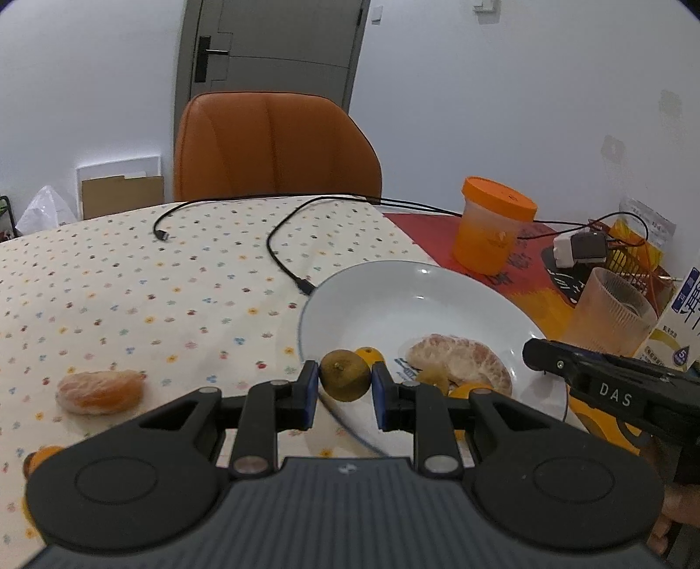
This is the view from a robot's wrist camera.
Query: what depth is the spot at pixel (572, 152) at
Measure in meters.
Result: roughly 0.616 meters
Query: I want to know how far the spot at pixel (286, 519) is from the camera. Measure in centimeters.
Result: roughly 4.4 centimeters
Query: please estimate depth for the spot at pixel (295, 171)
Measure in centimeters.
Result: roughly 65.6 centimeters
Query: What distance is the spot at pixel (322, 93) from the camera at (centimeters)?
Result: roughly 145.9 centimeters
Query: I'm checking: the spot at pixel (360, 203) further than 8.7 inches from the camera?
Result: yes
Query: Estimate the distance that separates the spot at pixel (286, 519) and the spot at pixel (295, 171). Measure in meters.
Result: roughly 0.687 meters
